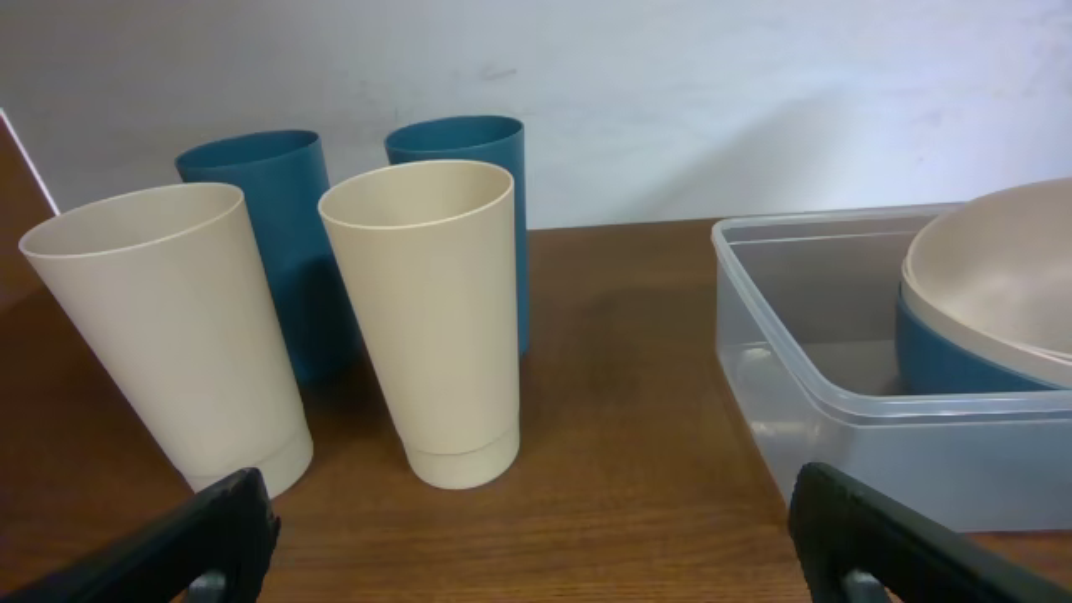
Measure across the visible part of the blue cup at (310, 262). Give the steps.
Real size ≈ 17.0 cm
Endpoints: (238, 136), (358, 346)
Apparent size = √((358 - 238)² + (346 - 136)²) = 242 px
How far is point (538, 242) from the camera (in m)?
0.598
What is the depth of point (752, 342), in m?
0.289
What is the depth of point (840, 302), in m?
0.382
